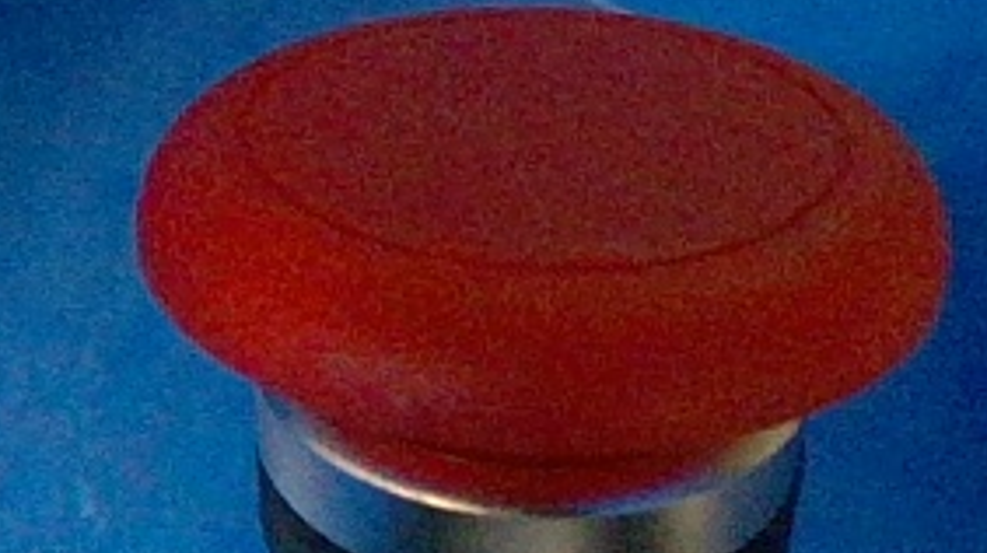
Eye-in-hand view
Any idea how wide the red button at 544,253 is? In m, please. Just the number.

0.040

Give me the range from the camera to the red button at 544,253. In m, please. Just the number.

0.064

